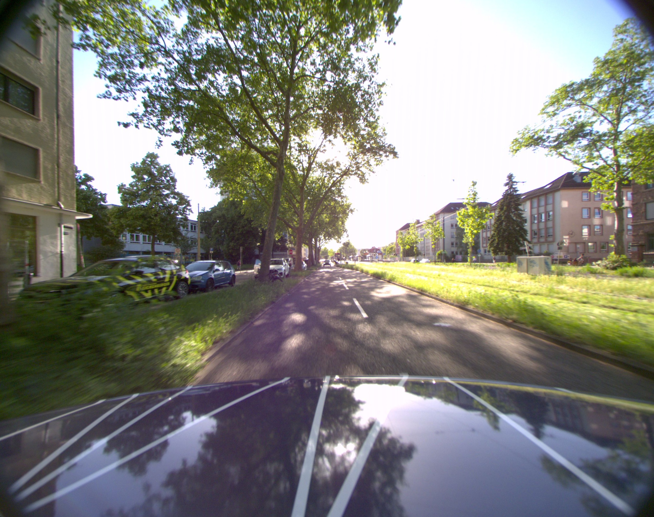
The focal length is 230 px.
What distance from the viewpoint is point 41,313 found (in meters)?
2.57

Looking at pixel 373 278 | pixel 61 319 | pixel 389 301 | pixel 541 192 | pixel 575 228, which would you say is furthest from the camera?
pixel 541 192

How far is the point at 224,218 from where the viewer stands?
41.1 meters

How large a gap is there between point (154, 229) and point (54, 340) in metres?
28.9

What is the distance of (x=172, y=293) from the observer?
7.81 m

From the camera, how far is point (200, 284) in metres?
9.78

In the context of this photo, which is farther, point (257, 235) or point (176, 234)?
point (257, 235)

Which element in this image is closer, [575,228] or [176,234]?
[176,234]

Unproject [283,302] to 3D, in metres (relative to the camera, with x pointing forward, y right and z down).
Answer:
(9.19, -1.78, 1.65)

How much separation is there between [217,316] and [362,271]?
22.1 metres

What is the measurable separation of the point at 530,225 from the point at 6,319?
67.7m

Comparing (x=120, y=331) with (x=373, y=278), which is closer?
(x=120, y=331)

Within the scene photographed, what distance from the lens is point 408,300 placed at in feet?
29.2

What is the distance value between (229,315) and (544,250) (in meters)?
62.7

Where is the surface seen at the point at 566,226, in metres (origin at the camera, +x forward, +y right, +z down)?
(43.71, 45.29, -6.49)

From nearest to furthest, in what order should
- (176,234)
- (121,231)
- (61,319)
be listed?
1. (61,319)
2. (121,231)
3. (176,234)

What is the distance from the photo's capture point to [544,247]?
4726 centimetres

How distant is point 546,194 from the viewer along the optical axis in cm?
4631

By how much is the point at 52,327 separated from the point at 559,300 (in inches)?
461

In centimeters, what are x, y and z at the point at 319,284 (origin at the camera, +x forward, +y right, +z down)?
(1530, -61, 159)

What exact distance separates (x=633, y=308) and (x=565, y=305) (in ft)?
4.15

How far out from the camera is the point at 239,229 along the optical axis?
41042mm

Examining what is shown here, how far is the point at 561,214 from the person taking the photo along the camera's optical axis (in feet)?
143
